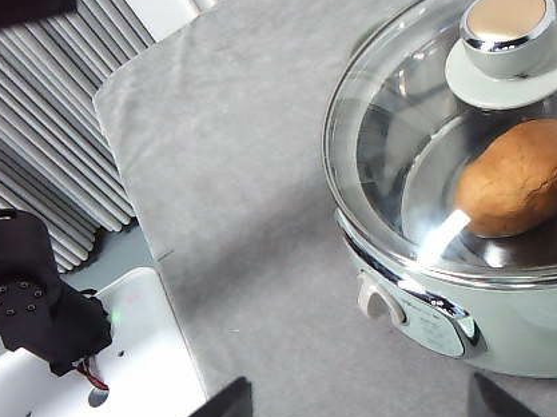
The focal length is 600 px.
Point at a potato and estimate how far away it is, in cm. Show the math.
Location: (537, 166)
Edges: (501, 135), (548, 218)
Apparent size = sqrt((548 - 501)^2 + (218 - 135)^2) = 95 px
Physical size ≈ 5.8 cm
Depth = focal length * physical size / apparent size = 600 * 5.8 / 95 = 36.6 cm
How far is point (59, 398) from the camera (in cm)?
51.6
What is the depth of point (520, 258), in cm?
39.6
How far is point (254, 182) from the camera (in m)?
0.577
